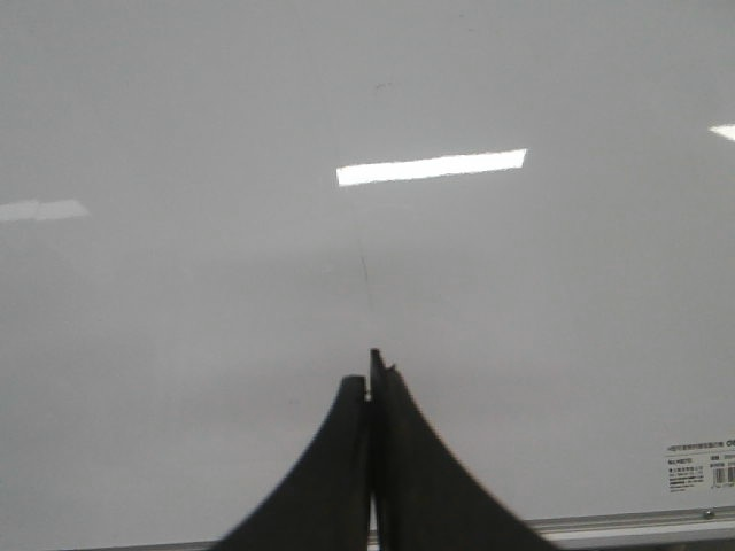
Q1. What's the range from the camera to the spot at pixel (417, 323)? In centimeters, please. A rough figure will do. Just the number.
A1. 31

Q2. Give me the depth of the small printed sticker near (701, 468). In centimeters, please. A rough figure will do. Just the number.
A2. 31

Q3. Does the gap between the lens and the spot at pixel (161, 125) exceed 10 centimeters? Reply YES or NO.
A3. YES.

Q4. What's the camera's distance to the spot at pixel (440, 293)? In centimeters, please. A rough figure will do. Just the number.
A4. 31

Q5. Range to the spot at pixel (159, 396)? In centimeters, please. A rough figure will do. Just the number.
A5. 32

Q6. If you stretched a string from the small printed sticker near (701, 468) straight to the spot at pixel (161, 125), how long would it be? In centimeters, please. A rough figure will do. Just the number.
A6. 35

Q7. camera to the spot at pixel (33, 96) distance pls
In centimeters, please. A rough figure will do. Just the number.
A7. 31

